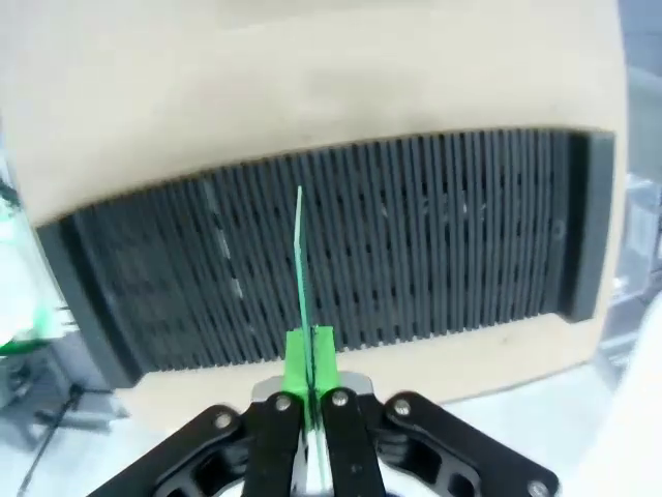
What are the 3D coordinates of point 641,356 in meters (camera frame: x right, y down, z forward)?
(0.445, 0.144, 0.394)

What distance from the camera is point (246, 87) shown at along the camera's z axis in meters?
0.249

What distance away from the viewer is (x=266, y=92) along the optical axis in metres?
0.251

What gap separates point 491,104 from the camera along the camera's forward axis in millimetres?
255

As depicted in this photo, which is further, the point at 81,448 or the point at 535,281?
the point at 81,448

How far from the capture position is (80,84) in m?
0.235

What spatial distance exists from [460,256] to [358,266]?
82 mm

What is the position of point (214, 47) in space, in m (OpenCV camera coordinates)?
(-0.087, -0.154, 0.234)

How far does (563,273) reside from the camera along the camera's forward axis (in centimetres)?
28.8

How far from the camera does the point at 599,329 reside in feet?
1.167

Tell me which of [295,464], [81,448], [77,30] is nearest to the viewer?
[295,464]

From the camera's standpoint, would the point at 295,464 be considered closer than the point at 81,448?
Yes

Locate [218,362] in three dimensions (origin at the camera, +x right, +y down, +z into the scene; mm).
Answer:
(-108, 99, 329)

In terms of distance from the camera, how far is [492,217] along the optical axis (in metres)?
0.276

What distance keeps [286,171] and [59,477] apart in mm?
1733

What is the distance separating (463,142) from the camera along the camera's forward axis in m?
0.250

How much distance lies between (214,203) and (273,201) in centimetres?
4.5

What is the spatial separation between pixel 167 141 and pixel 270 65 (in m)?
0.099

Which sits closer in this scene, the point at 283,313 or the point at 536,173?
the point at 536,173

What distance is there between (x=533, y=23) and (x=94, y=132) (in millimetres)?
368

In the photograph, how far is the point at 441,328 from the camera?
317 mm

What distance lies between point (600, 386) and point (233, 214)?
645 millimetres

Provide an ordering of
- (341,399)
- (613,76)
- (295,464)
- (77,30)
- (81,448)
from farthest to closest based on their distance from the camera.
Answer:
(81,448), (613,76), (77,30), (341,399), (295,464)
